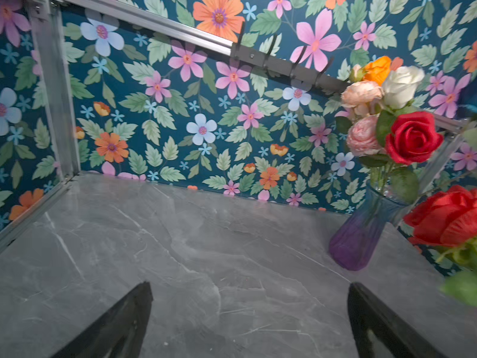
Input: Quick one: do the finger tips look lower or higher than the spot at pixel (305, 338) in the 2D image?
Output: higher
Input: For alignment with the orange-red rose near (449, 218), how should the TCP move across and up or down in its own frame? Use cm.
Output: right 22.3 centimetres, down 4.8 centimetres
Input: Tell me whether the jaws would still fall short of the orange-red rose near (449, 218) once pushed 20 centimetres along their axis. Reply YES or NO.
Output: NO
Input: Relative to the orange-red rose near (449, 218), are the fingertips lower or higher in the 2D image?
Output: lower
